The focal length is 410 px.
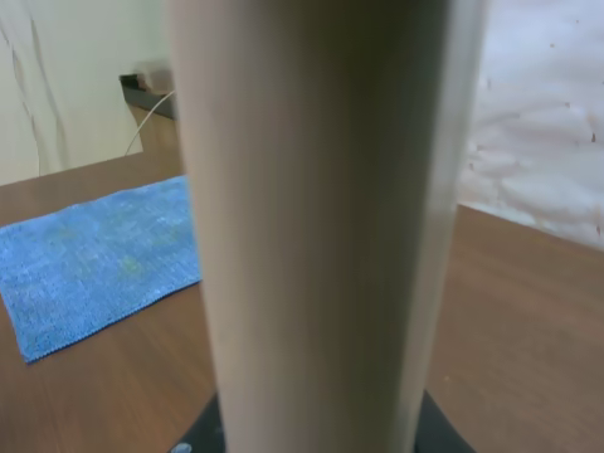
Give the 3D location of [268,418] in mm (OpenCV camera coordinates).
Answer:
(-5, 28, 61)

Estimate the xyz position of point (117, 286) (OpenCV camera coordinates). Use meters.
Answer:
(-0.184, 0.060, 0.416)

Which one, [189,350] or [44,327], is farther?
[44,327]

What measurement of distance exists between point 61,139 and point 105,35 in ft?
1.210

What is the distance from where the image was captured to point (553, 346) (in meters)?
0.307

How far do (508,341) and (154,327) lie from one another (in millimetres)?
295

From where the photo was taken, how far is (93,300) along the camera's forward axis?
40.0cm

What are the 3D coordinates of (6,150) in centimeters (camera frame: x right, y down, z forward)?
(-91.5, -23.6, 130.4)

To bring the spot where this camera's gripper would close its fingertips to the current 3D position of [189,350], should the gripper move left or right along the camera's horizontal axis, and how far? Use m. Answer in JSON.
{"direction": "left", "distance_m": 0.094}

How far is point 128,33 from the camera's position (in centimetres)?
141.2

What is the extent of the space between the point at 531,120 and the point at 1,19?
1.412 meters

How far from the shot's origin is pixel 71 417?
0.936 ft

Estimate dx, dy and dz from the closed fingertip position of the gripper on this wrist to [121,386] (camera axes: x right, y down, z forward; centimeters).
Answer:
(-13.6, 8.3, 20.8)

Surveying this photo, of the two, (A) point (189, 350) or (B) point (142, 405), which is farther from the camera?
(A) point (189, 350)

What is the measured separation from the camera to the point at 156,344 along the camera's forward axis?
34.2 cm

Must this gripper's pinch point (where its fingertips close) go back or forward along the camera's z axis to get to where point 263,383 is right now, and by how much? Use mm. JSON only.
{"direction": "back", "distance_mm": 38}

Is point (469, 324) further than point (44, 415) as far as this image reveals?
Yes

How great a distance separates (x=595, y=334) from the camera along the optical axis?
1.035 ft

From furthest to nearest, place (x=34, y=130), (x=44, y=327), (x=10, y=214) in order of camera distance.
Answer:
(x=34, y=130), (x=10, y=214), (x=44, y=327)

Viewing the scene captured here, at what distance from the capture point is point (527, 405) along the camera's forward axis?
0.265m

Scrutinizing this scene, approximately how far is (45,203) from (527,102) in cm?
66.0

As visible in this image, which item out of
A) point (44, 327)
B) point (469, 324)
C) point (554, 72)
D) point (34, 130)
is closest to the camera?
point (469, 324)

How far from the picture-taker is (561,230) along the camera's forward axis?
44.2 cm

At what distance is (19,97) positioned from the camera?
1.279 meters

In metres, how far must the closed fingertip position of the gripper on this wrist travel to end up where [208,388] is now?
0.229

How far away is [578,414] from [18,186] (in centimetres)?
80.1

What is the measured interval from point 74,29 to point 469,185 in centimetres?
133.8
